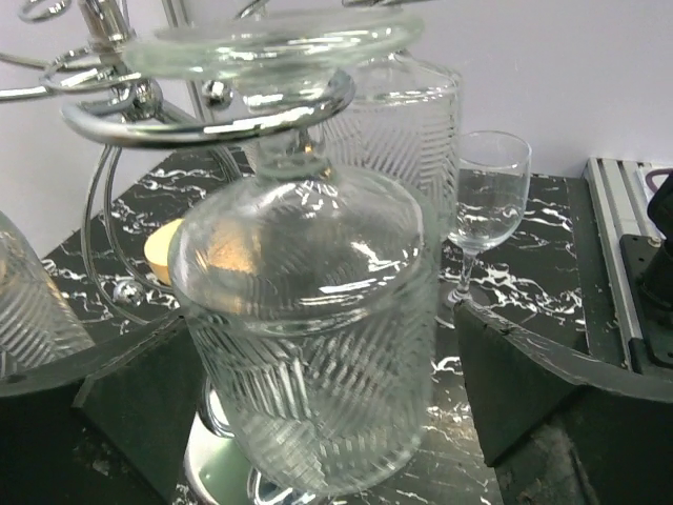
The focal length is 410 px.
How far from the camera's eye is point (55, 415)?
6.6 centimetres

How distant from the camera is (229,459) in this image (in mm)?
352

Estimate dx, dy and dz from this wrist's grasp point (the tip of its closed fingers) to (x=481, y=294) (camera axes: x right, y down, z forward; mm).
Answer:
(169, 25, 329)

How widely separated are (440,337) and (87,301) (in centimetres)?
43.1

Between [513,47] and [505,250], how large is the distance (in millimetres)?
323

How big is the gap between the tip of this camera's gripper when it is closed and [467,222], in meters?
0.238

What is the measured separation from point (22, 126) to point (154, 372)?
59.3 centimetres

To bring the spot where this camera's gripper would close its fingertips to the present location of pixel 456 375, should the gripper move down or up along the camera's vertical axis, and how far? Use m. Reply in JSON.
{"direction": "down", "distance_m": 0.098}

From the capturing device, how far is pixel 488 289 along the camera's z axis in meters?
0.483

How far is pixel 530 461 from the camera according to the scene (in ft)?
0.298

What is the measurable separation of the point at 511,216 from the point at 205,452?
335mm

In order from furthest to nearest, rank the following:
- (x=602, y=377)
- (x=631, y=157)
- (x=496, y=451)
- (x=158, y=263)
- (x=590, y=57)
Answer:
(x=631, y=157)
(x=590, y=57)
(x=158, y=263)
(x=496, y=451)
(x=602, y=377)

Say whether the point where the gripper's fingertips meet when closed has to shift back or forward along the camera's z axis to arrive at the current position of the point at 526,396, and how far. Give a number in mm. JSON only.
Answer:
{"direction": "back", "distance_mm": 56}

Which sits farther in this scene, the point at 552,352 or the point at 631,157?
the point at 631,157

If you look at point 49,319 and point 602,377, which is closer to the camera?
point 602,377

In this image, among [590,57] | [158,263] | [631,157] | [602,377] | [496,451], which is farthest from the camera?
[631,157]

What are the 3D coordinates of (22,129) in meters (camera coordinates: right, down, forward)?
(-0.409, -0.164, 0.526)

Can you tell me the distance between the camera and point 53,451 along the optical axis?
6.5 cm

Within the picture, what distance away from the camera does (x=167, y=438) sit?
10.9cm

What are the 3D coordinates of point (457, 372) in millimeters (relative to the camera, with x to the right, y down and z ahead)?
(119, 116, 405)

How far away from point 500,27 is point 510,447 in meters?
0.664

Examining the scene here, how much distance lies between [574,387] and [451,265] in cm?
45.5

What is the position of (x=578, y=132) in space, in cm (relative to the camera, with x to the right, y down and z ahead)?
(39.4, -20.3, 66.4)

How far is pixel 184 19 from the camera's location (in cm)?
73.1

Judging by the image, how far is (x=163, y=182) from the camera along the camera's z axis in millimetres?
716

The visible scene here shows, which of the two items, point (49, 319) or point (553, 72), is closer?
point (49, 319)

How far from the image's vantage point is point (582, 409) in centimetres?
7.2
